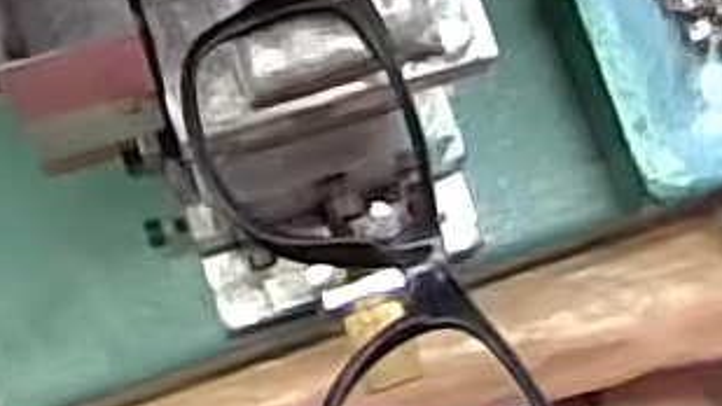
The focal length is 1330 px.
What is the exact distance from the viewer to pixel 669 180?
39.4 cm

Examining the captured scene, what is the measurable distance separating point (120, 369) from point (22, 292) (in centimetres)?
3.9

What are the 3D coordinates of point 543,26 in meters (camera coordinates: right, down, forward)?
(0.059, -0.057, 0.434)

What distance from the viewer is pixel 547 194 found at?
42.4 cm

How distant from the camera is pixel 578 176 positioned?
0.426m

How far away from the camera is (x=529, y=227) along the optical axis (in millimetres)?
419

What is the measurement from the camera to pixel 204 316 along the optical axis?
1.307 feet

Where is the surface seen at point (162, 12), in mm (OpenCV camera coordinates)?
(-42, -40, 287)

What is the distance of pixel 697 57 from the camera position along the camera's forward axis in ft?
1.360

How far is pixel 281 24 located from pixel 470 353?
0.640ft

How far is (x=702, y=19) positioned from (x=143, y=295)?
192 millimetres

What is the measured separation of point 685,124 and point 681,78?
0.017 m

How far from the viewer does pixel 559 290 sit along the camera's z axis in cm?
44.4

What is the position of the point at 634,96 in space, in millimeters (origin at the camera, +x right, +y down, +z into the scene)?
(81, -31, 396)

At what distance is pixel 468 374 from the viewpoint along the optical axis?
44.7cm

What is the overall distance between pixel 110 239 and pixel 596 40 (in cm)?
15.9

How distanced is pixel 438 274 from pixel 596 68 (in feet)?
0.524

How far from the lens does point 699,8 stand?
0.416 m
